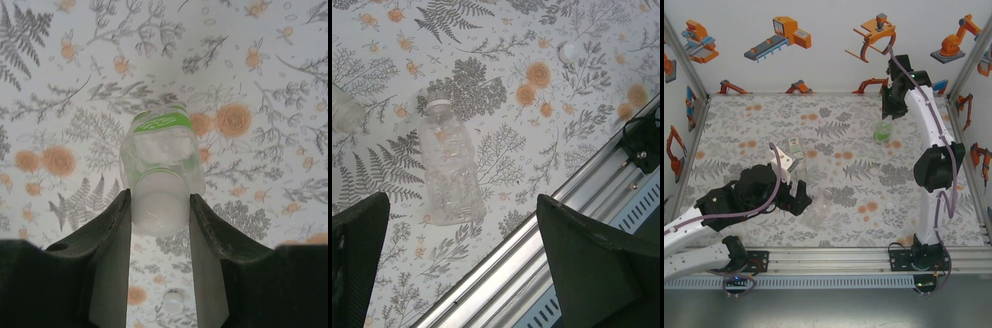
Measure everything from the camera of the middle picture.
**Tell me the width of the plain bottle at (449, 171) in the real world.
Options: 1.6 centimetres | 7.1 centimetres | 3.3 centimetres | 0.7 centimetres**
7.1 centimetres

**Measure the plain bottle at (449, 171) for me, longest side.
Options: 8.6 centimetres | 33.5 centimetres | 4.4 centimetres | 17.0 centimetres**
17.0 centimetres

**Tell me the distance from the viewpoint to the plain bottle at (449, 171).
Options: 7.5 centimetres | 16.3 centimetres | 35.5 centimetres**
35.5 centimetres

